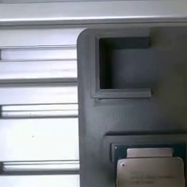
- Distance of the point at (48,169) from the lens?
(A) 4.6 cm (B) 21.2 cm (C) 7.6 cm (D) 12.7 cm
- (B) 21.2 cm
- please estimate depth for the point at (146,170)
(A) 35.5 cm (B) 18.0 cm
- (B) 18.0 cm
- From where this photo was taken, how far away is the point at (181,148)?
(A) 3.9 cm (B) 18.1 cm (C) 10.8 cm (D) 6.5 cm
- (B) 18.1 cm
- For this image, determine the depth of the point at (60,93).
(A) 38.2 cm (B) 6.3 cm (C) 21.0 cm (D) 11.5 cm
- (C) 21.0 cm
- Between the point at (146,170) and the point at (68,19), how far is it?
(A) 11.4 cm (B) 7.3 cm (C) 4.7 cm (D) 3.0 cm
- (A) 11.4 cm
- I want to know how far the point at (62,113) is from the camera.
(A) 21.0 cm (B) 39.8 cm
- (A) 21.0 cm
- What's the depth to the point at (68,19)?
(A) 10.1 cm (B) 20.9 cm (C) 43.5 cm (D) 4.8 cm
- (B) 20.9 cm
